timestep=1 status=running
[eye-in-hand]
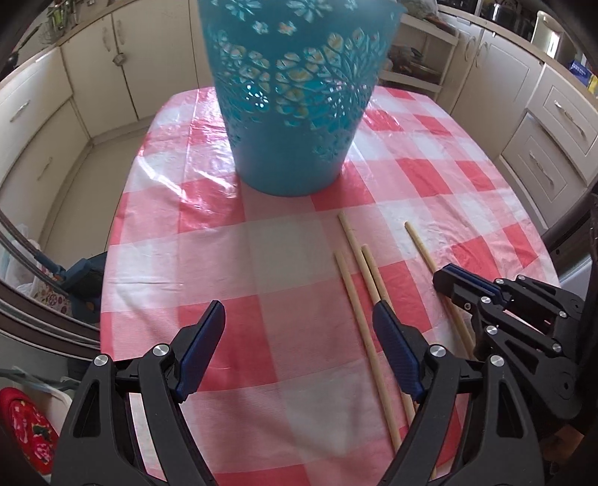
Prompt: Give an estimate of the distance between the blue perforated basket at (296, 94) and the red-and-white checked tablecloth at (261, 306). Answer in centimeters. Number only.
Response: 12.4

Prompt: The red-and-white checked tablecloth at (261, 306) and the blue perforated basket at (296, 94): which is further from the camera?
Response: red-and-white checked tablecloth

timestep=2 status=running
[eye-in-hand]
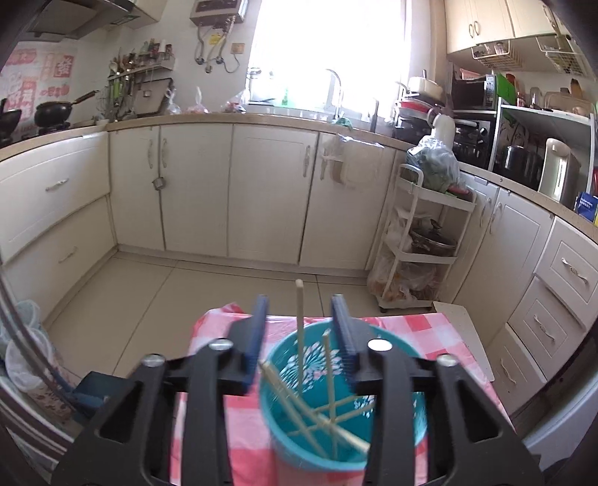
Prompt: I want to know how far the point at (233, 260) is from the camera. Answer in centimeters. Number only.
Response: 117.4

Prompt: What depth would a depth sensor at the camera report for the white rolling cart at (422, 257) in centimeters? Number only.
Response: 89.5

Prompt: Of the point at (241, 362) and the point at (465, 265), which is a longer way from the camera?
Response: point at (465, 265)

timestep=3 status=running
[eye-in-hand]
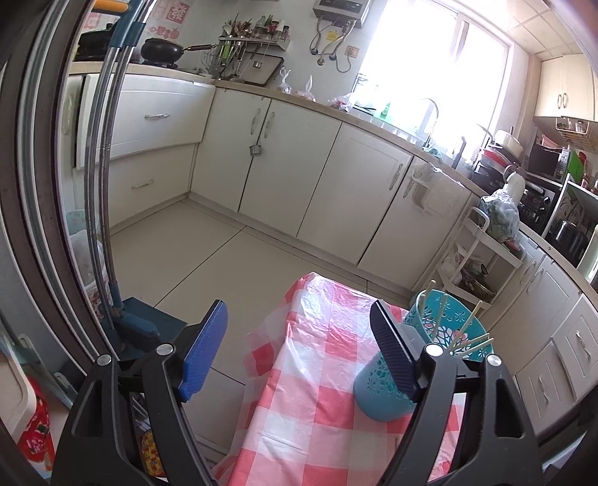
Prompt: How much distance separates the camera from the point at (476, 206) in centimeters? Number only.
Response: 86.6

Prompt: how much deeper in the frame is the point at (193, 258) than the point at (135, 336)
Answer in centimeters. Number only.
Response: 56.2

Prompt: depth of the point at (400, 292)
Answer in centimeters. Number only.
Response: 123.4

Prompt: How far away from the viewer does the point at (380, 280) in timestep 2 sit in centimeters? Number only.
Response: 101.3

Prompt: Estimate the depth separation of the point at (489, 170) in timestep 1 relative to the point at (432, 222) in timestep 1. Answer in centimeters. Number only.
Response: 6.3

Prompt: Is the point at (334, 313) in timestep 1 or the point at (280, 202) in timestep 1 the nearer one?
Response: point at (334, 313) in timestep 1

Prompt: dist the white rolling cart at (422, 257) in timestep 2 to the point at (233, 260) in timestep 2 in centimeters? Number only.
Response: 92.1

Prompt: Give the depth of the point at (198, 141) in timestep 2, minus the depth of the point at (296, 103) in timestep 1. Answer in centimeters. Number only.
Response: 77.0

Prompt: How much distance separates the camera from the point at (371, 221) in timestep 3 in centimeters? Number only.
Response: 110.7

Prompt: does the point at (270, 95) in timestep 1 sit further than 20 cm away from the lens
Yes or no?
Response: No.

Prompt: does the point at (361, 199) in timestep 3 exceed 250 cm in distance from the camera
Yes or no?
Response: No.

